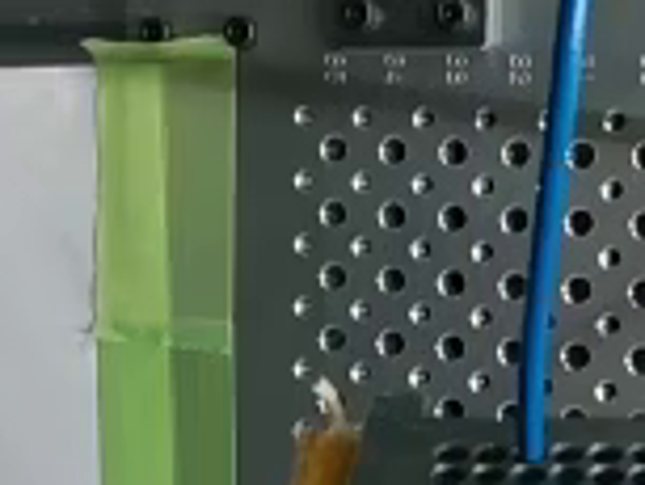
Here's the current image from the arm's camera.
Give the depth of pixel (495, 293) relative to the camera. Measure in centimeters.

Its depth is about 38.2 cm.

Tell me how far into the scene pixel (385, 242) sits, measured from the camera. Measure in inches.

15.6 in or so.

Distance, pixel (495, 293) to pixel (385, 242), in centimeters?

About 3.9 cm, straight-line.

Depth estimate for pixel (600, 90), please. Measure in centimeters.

It's roughly 36.4 cm from the lens.

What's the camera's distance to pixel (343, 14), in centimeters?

Close to 39.1 cm.

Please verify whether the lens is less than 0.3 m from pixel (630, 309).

no

